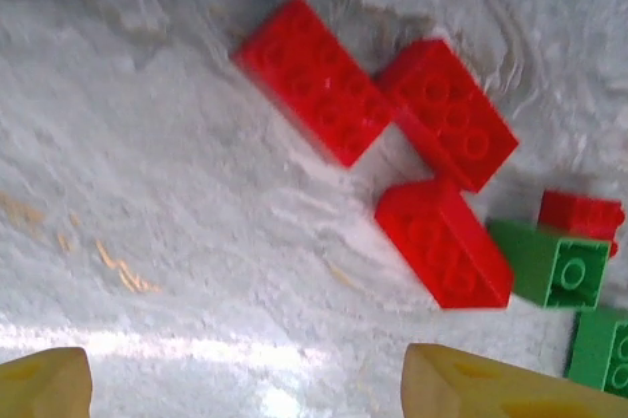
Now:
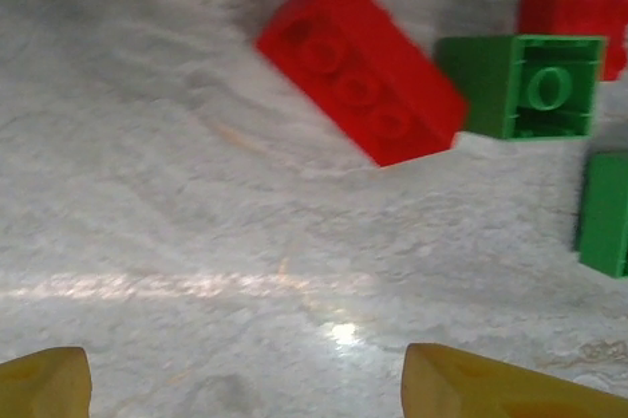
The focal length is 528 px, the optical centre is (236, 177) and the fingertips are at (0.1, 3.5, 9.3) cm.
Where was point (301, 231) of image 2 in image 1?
[377, 350]
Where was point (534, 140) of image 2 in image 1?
[559, 307]
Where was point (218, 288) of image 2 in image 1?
[312, 390]
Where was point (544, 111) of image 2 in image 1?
[570, 289]
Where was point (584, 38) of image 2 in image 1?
[598, 242]
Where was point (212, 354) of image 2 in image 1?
out of view
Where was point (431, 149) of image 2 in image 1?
[487, 304]
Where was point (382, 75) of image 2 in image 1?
[464, 250]
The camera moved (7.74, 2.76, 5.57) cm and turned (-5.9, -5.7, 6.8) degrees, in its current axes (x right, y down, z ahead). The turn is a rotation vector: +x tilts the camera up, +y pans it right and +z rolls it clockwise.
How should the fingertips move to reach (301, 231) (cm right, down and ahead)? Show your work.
Same point in image 1: (377, 350)
Lens distortion: small
Corrected for the turn = (377, 350) rotated by (5.9, 5.7, -6.8) degrees = (447, 275)
Disparity in x = 447 - 301 = 146 px
Pixels from centre = 447 - 236 = 211 px
Depth = (focal length * move right - pixels from centre * move ahead) / disparity = (528 * 7.74 - 211 * 5.57) / 146 = (4086.72 - 1175.27) / 146 = 2911.45 / 146 = 19.9 cm
Right of the camera = (x - centre x) * depth / focal length = (301 - 236) * 19.9 / 528 = 2.4 cm
Down from the camera = (y - centre y) * depth / focal length = (231 - 177) * 19.9 / 528 = 2.0 cm
Offset = (right, down, depth) - fingertips = (2.4, 2.0, 19.9) - (0.1, 3.5, 9.3) = (2.3, -1.5, 10.6) cm
If I closed now, would that point be between the fingertips? no
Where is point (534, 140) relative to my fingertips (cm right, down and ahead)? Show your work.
Same point in image 1: (559, 307)
Lens distortion: small
Corrected for the turn = (559, 307) rotated by (5.9, 5.7, -6.8) degrees = (641, 214)
Disparity in x = 641 - 534 = 107 px
Pixels from centre = 641 - 236 = 405 px
Depth = (focal length * move right - pixels from centre * move ahead) / disparity = (528 * 7.74 - 405 * 5.57) / 107 = (4086.72 - 2255.85) / 107 = 1830.87 / 107 = 17.1 cm
Right of the camera = (x - centre x) * depth / focal length = (534 - 236) * 17.1 / 528 = 9.7 cm
Down from the camera = (y - centre y) * depth / focal length = (140 - 177) * 17.1 / 528 = -1.2 cm
Offset = (right, down, depth) - fingertips = (9.7, -1.2, 17.1) - (0.1, 3.5, 9.3) = (9.6, -4.7, 7.8) cm
If I closed now, would that point be between the fingertips? no
